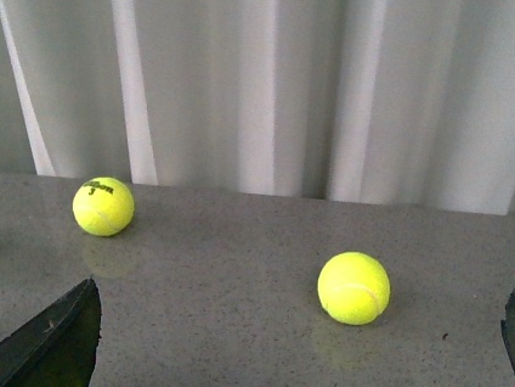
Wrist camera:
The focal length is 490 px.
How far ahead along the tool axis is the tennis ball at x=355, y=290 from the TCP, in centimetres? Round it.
26 cm more.
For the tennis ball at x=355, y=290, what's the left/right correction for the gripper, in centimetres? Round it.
Looks like 8 cm to the right.
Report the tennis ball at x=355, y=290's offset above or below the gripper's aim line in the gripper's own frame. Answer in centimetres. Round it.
Go 23 cm down.
